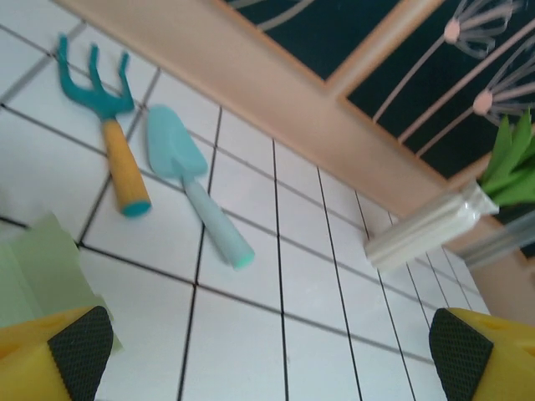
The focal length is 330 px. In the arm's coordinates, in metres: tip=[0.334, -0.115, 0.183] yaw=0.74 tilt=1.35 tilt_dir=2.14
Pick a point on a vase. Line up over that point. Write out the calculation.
Vase: pixel (450, 215)
Going straight down, the gripper lands: below the picture
Gap right in the picture ≈ 0.320 m
Gap up in the picture ≈ 0.263 m
Picture right, in the arm's axes = (cos(yaw), sin(yaw)) = (cos(0.74), sin(0.74)) = (0.738, 0.674)
Picture up, in the arm's axes = (-sin(yaw), cos(yaw)) = (-0.674, 0.738)
Move = gap right · picture right + gap up · picture up = 0.320 · (0.738, 0.674) + 0.263 · (-0.674, 0.738) = (0.059, 0.410) m
Target = tip + move = (0.334, -0.115) + (0.059, 0.410) = (0.393, 0.295) m
Distance to move = √(0.059² + 0.410²) = 0.414 m
Lined up before moving (within 0.02 m)? 0.414 ≥ 0.02, so no
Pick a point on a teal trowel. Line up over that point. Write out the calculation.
Teal trowel: pixel (175, 158)
Going straight down, the gripper lands: below the picture
Gap right in the picture ≈ -0.008 m
Gap up in the picture ≈ 0.245 m
Picture right, in the arm's axes = (cos(yaw), sin(yaw)) = (cos(0.74), sin(0.74)) = (0.738, 0.674)
Picture up, in the arm's axes = (-sin(yaw), cos(yaw)) = (-0.674, 0.738)
Move = gap right · picture right + gap up · picture up = -0.008 · (0.738, 0.674) + 0.245 · (-0.674, 0.738) = (-0.171, 0.175) m
Target = tip + move = (0.334, -0.115) + (-0.171, 0.175) = (0.163, 0.060) m
Distance to move = √((-0.171)² + 0.175²) = 0.245 m
Lined up before moving (within 0.02 m)? 0.245 ≥ 0.02, so no
